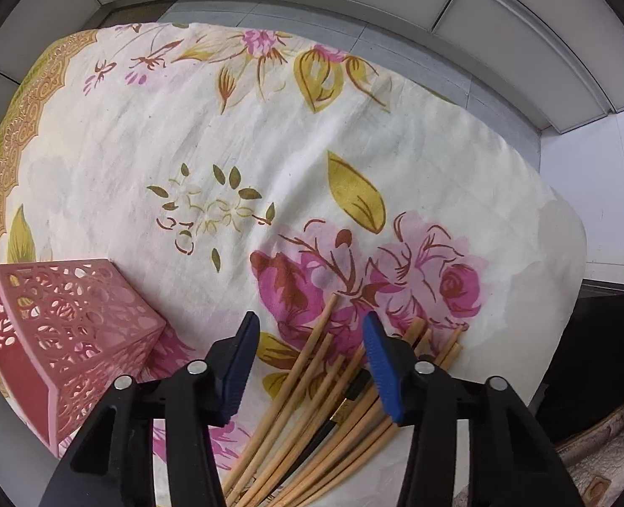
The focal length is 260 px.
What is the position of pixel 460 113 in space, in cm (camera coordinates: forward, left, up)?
(12.6, -9.3, 8.8)

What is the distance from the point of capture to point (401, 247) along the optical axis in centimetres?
12.7

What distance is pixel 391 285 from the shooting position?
12.7 centimetres

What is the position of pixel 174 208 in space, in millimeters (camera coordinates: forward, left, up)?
(125, 75, 25)

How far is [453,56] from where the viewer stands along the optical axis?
0.45 m

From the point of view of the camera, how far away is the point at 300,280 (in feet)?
0.41

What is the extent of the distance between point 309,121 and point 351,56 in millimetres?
57

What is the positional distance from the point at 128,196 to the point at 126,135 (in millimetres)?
45

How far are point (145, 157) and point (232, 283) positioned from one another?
0.309 ft

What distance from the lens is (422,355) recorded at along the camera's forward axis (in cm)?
12.6

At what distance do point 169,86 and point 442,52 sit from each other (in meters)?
0.68

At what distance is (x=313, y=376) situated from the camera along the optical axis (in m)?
0.12

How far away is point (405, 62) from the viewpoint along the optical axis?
17.71 inches

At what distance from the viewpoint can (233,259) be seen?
0.413 ft

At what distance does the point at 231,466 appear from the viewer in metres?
0.12

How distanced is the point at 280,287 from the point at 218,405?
67 mm

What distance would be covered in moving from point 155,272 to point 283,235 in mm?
76

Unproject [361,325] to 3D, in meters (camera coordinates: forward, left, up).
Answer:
(0.127, -0.025, -0.037)
